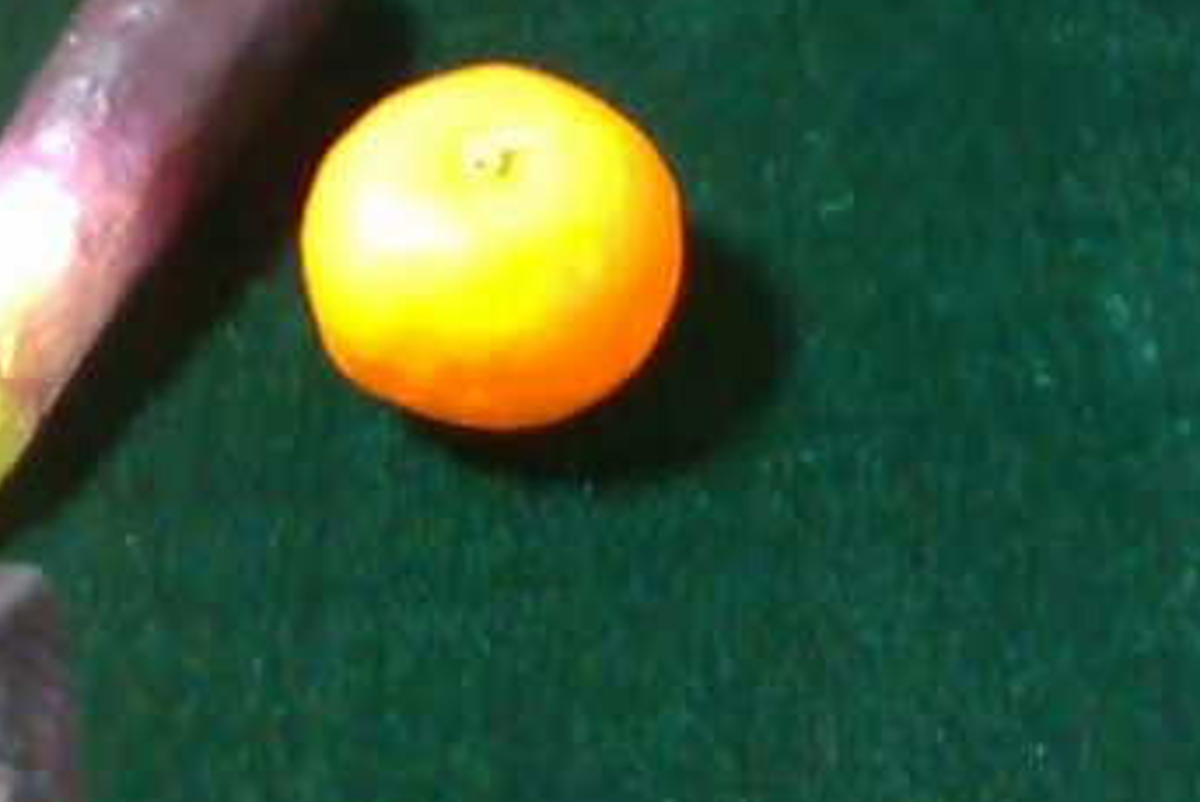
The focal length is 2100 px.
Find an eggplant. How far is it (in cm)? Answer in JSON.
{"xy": [113, 190], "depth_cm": 43.3}
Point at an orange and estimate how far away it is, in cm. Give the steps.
Pixel: (488, 246)
Endpoints: (315, 176), (669, 318)
Span in the image = sqrt((669 - 315)^2 + (318 - 176)^2) = 381 px
Actual span: about 7.5 cm
Depth = focal length * actual span / span in the image = 2100 * 7.5 / 381 = 41.3 cm
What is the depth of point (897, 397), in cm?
43.7
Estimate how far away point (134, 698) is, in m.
0.40
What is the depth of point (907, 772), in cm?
38.5
